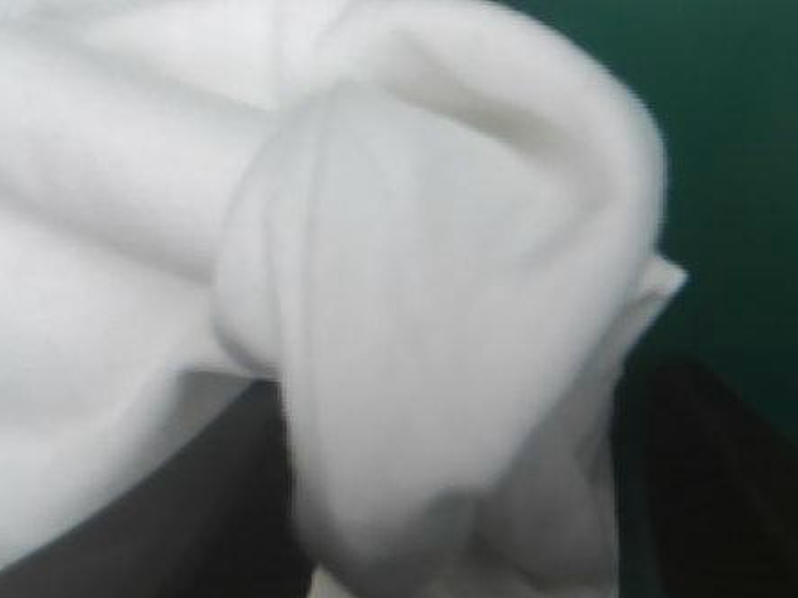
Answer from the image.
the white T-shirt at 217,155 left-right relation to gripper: Left
